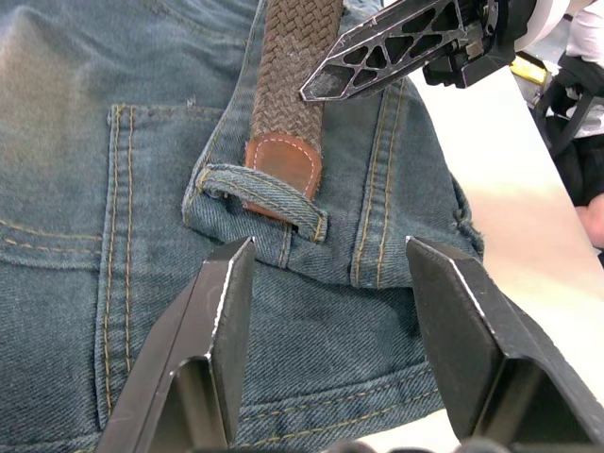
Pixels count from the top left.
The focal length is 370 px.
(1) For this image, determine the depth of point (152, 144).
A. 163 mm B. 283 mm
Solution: A
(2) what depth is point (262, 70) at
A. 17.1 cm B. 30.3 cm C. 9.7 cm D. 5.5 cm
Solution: A
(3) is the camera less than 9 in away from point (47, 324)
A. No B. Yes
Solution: B
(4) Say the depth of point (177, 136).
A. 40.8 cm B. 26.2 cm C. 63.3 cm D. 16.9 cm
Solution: D
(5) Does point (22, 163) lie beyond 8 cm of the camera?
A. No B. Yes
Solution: B
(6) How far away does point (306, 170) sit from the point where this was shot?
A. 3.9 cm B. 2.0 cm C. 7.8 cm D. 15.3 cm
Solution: D
